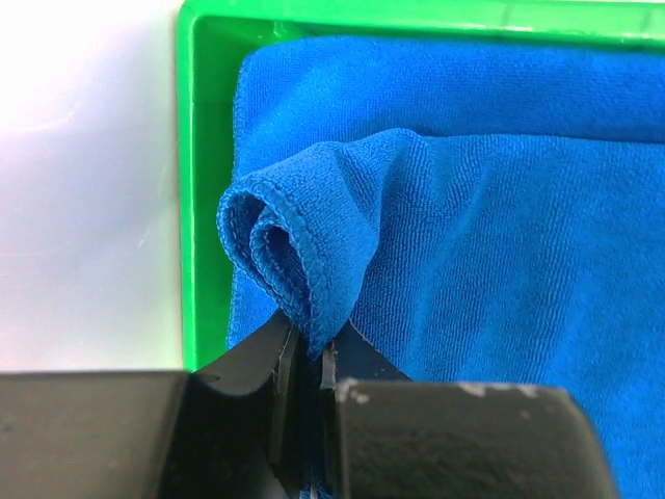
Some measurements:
Prompt: Of point 185,204 and point 282,257, which sits deeper in the scene?
A) point 282,257
B) point 185,204
Response: B)

Prompt: Camera-to-point 269,460 range?
A) 0.061 m
B) 0.097 m
Response: A)

Prompt: What's the range from the camera to point 525,209?
A) 0.068 m
B) 0.143 m
Response: B)

Prompt: From the camera, how far is point 391,330?
A) 0.159 m
B) 0.038 m
C) 0.018 m
D) 0.077 m
Response: A)

